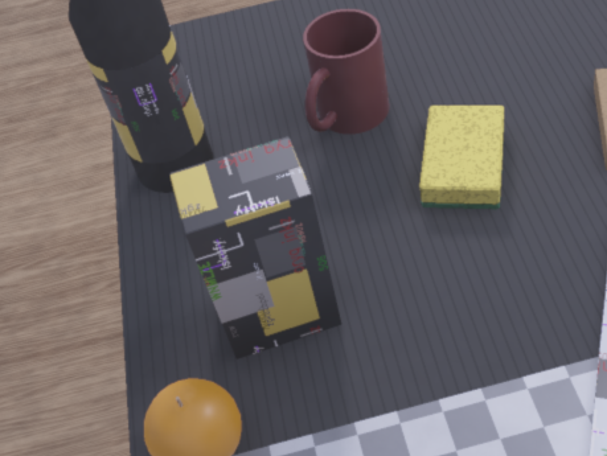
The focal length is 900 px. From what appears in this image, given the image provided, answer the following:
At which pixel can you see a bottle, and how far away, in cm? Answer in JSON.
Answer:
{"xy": [126, 40], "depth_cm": 72.1}

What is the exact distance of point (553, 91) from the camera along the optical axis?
0.86 metres

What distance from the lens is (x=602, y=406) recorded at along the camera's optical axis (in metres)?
0.63

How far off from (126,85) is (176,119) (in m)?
0.06

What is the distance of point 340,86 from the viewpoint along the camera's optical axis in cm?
82.1

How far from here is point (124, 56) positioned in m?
0.73

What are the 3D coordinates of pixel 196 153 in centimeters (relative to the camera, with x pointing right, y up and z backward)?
(-9.9, 6.9, -83.7)

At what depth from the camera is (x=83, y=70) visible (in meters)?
2.51

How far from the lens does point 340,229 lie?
791 millimetres

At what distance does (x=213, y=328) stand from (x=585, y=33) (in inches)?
19.12

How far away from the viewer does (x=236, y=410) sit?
643mm

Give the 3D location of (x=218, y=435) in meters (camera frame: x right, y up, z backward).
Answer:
(-0.059, -0.144, -0.622)

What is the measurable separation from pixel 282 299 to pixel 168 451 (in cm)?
14.0

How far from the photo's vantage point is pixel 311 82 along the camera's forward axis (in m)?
0.80
